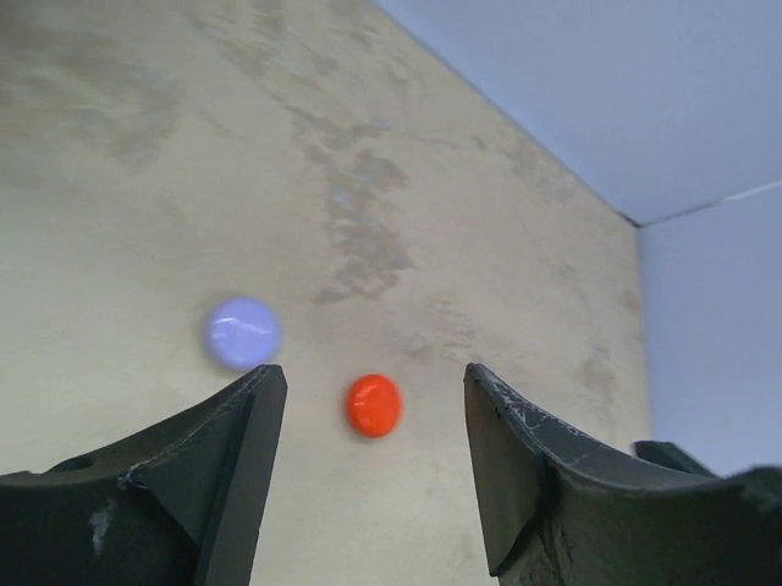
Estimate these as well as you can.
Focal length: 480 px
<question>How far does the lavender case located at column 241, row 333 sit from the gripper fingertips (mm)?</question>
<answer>I estimate 184 millimeters.</answer>
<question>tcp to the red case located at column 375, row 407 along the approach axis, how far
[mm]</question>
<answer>Roughly 100 millimeters.</answer>
